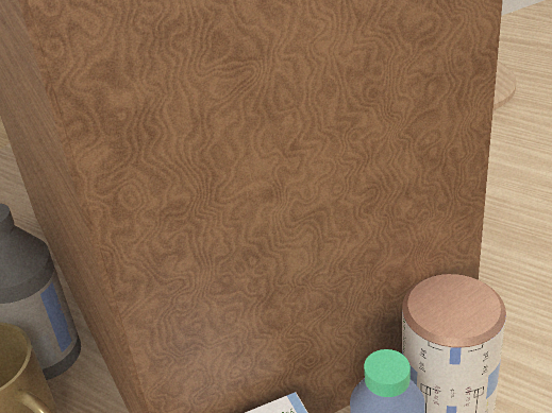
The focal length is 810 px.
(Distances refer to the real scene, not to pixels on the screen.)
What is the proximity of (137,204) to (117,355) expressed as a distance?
16.4 cm

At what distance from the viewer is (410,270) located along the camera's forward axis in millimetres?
611

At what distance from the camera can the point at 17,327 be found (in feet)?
2.15

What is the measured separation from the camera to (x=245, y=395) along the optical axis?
596 mm

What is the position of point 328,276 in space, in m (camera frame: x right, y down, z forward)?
(0.037, 0.050, 0.570)

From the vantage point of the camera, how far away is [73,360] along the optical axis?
0.73m

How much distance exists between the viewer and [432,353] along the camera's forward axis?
581 millimetres

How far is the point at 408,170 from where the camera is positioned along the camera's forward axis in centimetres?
55.3

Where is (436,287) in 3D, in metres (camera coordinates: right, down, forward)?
(0.121, 0.061, 0.611)

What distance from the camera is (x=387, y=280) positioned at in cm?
60.5

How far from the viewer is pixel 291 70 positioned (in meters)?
0.46

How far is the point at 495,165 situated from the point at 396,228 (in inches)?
14.66

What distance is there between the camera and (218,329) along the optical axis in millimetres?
545

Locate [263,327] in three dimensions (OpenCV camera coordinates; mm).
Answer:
(-9, 85, 566)
